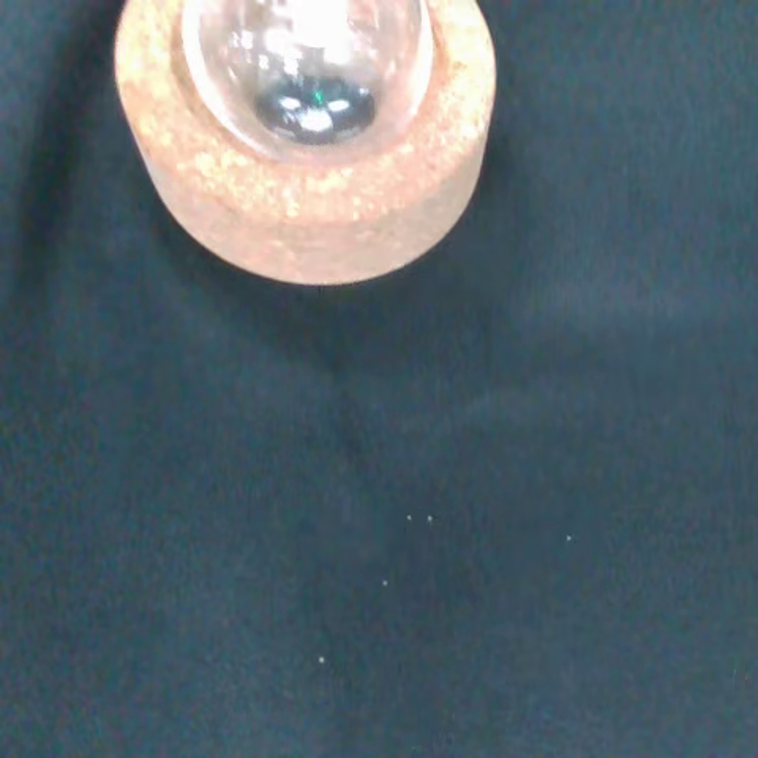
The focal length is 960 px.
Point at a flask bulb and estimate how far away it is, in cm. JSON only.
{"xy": [308, 65], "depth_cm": 18.8}
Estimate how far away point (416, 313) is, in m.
0.218
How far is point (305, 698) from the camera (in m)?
0.188
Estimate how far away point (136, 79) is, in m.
0.190
